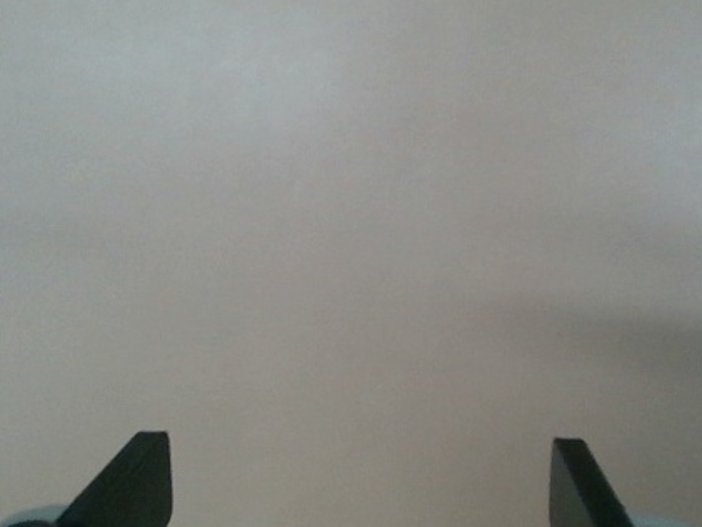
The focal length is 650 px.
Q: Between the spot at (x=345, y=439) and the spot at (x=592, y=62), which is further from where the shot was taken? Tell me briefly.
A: The spot at (x=345, y=439) lies farther out.
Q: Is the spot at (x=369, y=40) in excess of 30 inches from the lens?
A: No.
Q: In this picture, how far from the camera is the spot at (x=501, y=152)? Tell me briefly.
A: Close to 23 inches.
